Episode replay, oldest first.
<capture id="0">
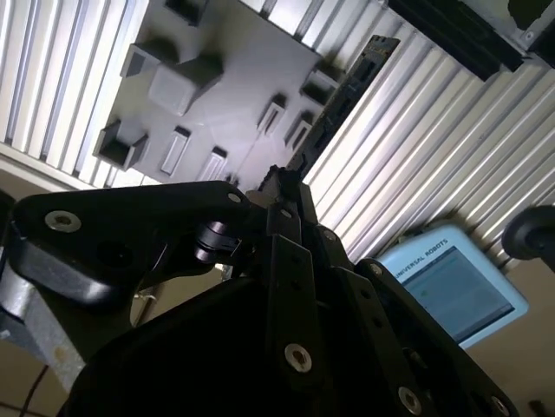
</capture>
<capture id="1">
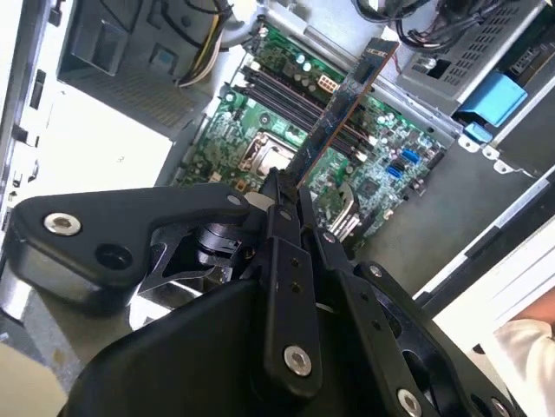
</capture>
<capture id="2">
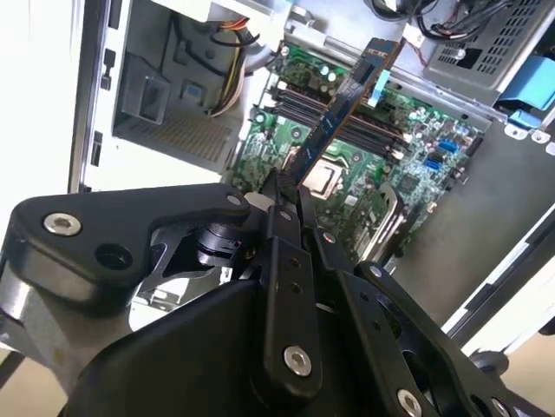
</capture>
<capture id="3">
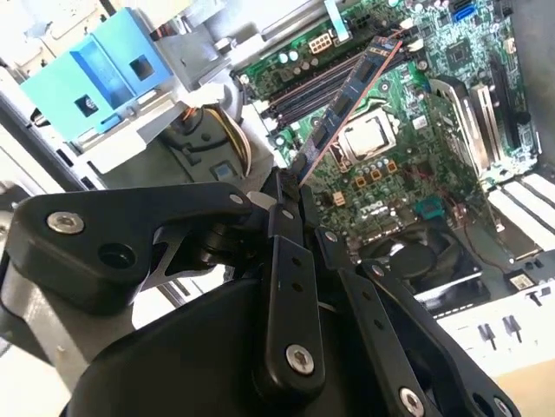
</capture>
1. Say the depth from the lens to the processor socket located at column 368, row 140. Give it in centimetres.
36.1 cm
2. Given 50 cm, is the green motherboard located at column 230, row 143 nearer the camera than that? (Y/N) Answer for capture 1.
Y
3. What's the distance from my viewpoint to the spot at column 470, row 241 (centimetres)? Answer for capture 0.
42.1 cm
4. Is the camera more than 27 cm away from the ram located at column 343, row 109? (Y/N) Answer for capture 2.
N
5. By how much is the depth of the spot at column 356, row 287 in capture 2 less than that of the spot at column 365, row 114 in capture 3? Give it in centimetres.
25.7 cm
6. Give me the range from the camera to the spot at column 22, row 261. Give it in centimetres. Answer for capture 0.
6.5 cm
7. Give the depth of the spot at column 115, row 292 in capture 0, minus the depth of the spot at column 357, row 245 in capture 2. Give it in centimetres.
-32.4 cm
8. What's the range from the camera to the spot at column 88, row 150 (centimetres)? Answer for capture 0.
40.9 cm
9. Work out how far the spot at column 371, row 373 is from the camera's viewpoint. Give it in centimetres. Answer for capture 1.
6.7 cm
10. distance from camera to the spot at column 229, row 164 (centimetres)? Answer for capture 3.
39.2 cm
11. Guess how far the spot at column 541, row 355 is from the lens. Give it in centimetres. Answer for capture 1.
63.7 cm
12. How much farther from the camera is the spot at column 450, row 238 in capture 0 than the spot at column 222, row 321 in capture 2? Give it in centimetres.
34.4 cm
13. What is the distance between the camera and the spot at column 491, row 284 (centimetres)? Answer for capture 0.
45.4 cm
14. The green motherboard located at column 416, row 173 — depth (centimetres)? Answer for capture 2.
40.0 cm
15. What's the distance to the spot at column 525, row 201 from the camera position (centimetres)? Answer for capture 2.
29.4 cm
